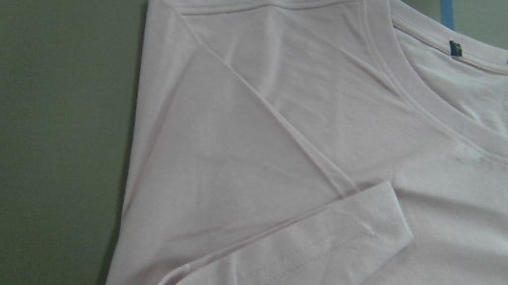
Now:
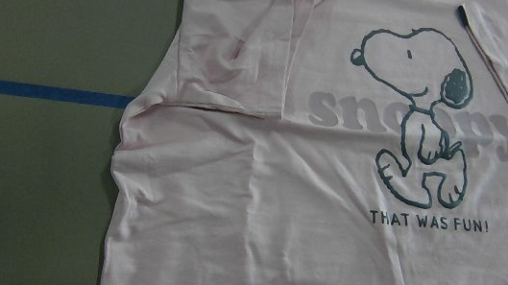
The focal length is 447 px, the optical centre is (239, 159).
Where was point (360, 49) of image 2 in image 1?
out of view
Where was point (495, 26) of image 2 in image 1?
out of view
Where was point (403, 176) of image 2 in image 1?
out of view
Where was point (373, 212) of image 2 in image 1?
out of view
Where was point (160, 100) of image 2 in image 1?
out of view
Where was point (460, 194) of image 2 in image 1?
out of view
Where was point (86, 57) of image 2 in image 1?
out of view
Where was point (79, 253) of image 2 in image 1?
out of view
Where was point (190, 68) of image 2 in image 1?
out of view
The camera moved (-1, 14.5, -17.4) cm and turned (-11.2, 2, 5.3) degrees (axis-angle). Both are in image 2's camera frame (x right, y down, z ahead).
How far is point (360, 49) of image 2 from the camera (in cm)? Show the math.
Match in image 1: out of view, so can't triangulate
Depth by eye ≈ 39.1 cm
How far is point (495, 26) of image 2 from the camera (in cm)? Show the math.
Match in image 1: out of view, so can't triangulate
Depth by eye ≈ 43.5 cm
